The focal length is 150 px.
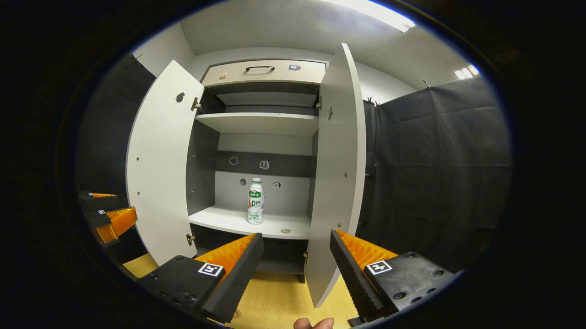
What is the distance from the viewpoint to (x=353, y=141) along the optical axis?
218 millimetres

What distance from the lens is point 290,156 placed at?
771 millimetres

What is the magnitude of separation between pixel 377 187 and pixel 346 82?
3.707 ft

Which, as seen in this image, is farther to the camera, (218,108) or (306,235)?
(218,108)

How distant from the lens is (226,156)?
73.0 cm

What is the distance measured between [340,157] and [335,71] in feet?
0.849

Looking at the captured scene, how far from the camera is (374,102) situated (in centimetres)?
122.5

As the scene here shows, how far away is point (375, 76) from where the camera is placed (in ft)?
4.843

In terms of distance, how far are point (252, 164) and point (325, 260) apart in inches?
24.32

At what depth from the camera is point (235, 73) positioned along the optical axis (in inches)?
17.47

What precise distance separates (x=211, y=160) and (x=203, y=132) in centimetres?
17.7

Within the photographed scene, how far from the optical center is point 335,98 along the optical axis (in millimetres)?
301

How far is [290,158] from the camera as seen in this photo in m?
0.771

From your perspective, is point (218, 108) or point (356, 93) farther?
point (218, 108)

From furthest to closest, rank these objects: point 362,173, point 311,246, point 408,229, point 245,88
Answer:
point 408,229
point 245,88
point 311,246
point 362,173

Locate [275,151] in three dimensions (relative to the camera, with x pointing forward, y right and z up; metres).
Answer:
(0.762, -0.095, 0.099)

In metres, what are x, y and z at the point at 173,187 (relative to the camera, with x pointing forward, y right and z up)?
(0.357, -0.390, -0.070)

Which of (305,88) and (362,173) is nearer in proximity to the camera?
(362,173)

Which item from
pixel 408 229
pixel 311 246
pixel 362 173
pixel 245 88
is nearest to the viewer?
pixel 362 173

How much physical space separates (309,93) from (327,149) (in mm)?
361

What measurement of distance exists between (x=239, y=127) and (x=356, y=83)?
56.1 cm

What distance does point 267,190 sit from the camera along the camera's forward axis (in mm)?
758

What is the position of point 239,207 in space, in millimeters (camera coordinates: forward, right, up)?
(737, -295, -242)
